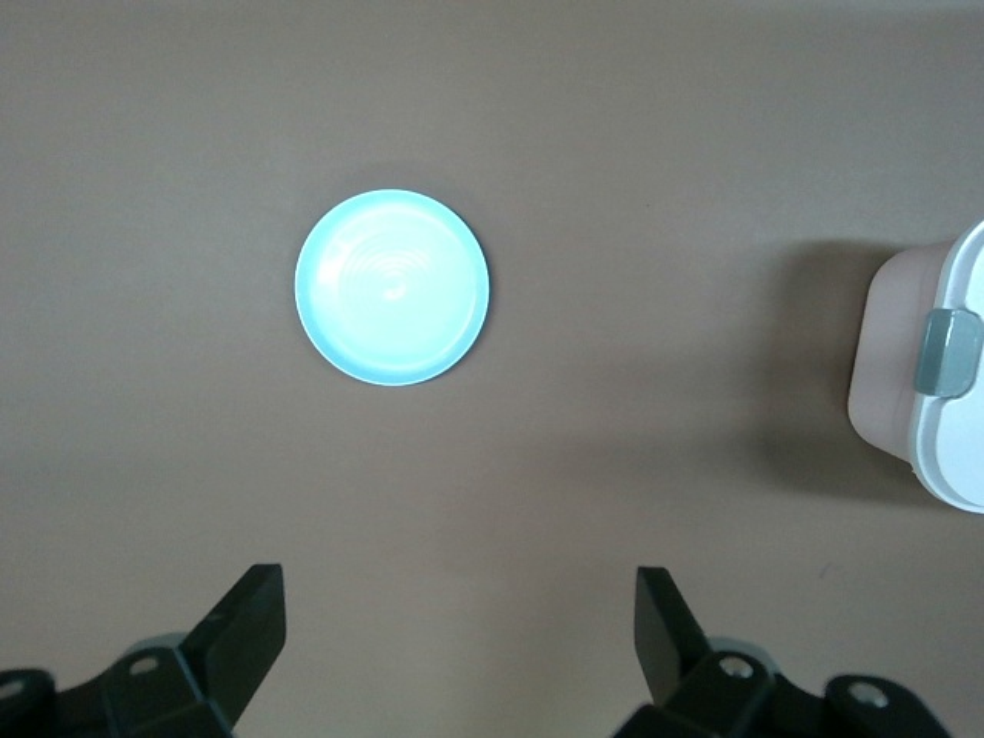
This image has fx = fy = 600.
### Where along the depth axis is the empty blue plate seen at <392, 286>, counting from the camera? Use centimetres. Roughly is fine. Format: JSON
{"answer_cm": 58}

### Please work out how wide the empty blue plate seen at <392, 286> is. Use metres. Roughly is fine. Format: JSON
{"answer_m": 0.19}

